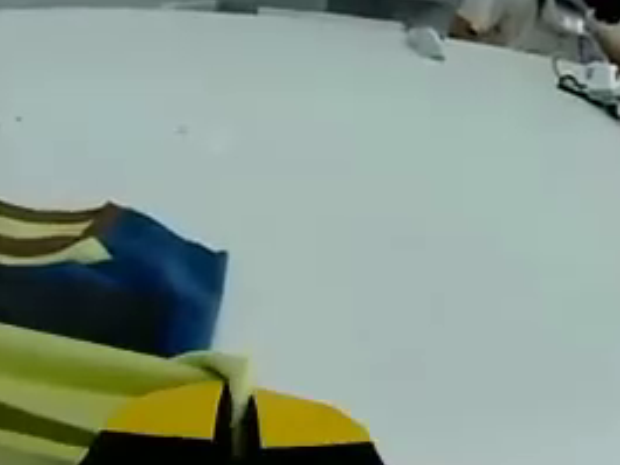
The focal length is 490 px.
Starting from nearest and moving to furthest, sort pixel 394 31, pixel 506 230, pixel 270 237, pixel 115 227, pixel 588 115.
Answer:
1. pixel 115 227
2. pixel 270 237
3. pixel 506 230
4. pixel 588 115
5. pixel 394 31

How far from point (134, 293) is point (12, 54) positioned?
60.0cm

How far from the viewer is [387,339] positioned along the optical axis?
33.8cm

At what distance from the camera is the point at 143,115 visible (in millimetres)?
544

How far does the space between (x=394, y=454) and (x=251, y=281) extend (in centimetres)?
16.4

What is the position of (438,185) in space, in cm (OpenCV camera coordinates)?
(13.8, -4.7, 51.6)

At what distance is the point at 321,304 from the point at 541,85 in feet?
2.621

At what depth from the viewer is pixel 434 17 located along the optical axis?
8.051ft

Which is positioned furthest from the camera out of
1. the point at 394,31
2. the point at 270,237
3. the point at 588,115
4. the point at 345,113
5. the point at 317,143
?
the point at 394,31

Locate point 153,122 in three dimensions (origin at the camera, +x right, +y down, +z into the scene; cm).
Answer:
(-17.9, -12.5, 53.6)

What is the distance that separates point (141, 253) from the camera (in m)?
0.352

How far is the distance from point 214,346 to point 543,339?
24.9 centimetres

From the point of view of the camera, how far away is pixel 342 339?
0.332 m

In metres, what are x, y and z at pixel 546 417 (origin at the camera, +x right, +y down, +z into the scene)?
(0.164, 0.129, 0.295)

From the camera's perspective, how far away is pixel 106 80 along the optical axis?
0.616 meters

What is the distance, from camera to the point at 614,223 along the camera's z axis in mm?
509

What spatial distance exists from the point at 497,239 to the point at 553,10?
44.86 inches

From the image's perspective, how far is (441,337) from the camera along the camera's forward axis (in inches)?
13.59

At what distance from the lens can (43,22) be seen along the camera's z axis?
2.700ft

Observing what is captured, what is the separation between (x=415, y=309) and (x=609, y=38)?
4.622ft

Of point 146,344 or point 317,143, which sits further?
point 317,143

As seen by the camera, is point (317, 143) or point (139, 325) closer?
point (139, 325)

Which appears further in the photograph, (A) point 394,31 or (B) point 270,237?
(A) point 394,31
